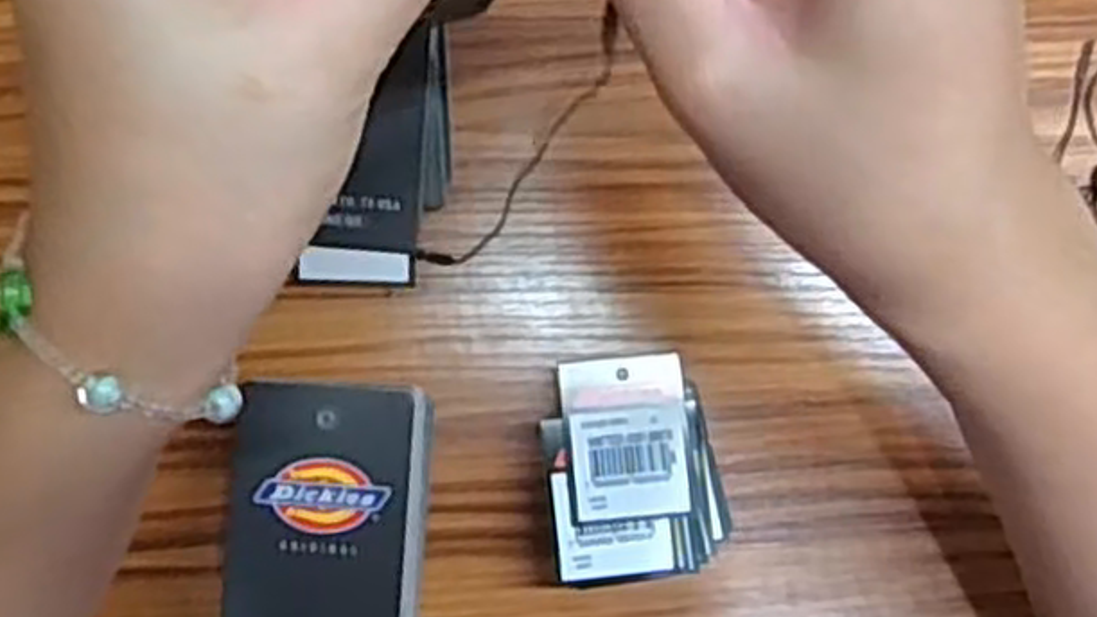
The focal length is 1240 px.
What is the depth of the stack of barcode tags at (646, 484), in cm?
38.8
